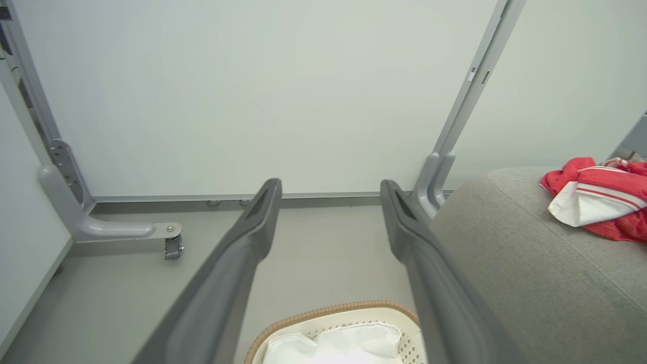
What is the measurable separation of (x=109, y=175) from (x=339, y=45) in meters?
0.615

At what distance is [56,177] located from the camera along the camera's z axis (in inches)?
16.50

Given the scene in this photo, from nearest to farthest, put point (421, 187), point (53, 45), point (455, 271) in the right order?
point (455, 271) → point (53, 45) → point (421, 187)

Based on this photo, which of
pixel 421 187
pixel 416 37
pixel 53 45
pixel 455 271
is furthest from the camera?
pixel 421 187

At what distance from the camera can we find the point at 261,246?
8.4cm

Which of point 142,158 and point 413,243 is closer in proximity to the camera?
point 413,243

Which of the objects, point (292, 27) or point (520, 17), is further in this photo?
point (520, 17)

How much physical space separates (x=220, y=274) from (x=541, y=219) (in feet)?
1.744

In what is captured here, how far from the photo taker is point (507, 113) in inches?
30.03

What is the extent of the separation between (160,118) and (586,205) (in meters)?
0.800

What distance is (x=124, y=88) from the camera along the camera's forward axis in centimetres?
47.6

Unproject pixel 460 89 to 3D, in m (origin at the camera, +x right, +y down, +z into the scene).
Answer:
(0.380, -0.235, 0.674)

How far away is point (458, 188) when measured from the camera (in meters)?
0.566

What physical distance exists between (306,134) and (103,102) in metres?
0.432

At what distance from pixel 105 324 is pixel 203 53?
21.99 inches

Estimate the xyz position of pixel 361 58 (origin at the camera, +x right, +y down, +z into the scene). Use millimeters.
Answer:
(86, -265, 559)

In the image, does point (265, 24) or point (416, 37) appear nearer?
point (265, 24)

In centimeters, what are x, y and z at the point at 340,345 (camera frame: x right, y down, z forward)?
(3.2, 30.5, 43.2)

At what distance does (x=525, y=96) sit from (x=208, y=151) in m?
0.937

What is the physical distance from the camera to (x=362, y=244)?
0.721 m

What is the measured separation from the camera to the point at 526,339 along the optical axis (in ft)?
1.255

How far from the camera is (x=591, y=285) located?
1.069ft

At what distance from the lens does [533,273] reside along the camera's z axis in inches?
15.16
